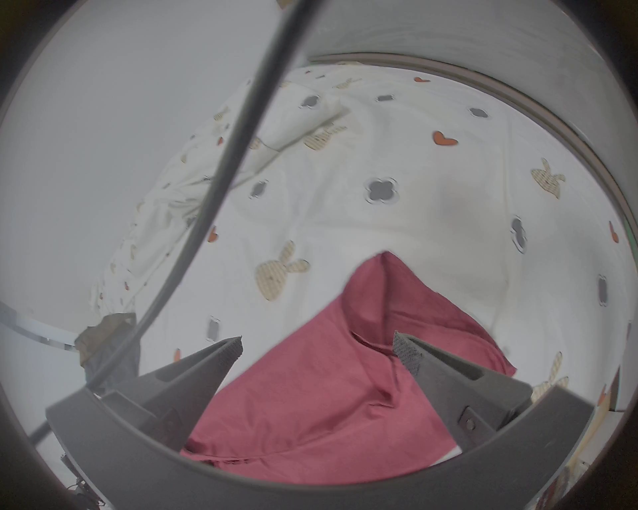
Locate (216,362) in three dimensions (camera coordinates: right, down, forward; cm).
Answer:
(-4.8, 5.0, 6.5)

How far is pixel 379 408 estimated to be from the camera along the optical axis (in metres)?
0.123

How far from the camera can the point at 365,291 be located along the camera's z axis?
0.175m

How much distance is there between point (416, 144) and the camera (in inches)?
8.43

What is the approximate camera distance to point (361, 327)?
163 millimetres

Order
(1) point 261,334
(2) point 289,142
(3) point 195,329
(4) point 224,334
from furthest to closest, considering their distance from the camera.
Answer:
(2) point 289,142, (3) point 195,329, (4) point 224,334, (1) point 261,334

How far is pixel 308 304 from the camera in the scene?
199 mm

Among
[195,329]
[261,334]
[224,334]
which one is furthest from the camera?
[195,329]

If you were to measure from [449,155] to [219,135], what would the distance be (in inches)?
23.77

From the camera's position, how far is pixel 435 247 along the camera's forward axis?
0.542 ft

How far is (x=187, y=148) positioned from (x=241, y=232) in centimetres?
56.8

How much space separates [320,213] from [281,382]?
0.737 ft

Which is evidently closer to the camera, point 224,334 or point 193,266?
point 224,334

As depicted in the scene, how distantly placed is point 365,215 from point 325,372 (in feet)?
0.621

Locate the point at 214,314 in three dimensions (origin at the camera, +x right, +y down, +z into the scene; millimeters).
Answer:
(-177, 102, 258)

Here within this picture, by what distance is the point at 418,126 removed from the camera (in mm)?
223

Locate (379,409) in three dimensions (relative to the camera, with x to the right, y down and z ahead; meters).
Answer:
(0.058, 0.145, 0.122)

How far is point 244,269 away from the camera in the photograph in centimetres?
26.0

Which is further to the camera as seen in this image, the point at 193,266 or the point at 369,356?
the point at 193,266

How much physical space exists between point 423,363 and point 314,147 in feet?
1.140

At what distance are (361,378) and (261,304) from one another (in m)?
0.155

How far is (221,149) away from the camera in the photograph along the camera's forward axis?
1.036ft

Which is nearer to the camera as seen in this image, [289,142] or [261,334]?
[261,334]
